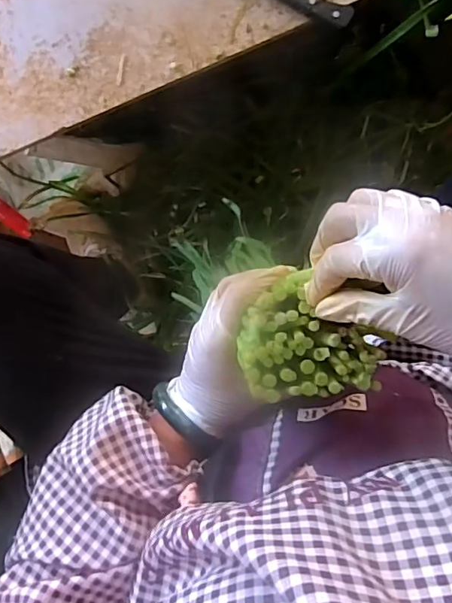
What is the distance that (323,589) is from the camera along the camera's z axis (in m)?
0.21

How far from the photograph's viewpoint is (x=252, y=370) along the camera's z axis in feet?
1.05

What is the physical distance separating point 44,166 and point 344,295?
65.3 cm

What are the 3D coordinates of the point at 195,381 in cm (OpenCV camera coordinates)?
(-2.4, 6.2, 39.6)

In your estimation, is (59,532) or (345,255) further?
(59,532)

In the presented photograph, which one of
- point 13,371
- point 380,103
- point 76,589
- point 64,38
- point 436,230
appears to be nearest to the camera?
point 436,230

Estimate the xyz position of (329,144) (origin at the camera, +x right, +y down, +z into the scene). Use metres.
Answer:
(0.154, -0.233, 0.714)

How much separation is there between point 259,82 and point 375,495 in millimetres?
600

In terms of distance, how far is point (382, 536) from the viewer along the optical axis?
0.840 ft

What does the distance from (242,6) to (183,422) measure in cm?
48.2

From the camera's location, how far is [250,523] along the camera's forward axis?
0.26m

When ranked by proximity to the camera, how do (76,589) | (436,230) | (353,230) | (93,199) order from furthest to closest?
(93,199), (76,589), (353,230), (436,230)

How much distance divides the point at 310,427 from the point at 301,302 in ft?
0.37

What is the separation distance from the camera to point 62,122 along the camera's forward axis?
0.59 metres

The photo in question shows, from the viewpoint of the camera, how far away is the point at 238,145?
0.69 meters

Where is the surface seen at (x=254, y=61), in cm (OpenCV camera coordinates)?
(4.1, -34.7, 68.5)

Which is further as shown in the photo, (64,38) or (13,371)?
(64,38)

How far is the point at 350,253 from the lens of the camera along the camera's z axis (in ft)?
0.88

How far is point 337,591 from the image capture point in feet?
0.70

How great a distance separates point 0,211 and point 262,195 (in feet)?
1.24

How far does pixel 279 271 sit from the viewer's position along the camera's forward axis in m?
0.39

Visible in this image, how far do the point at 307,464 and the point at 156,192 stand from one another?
22.32 inches

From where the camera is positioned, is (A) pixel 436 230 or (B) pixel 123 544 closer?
(A) pixel 436 230
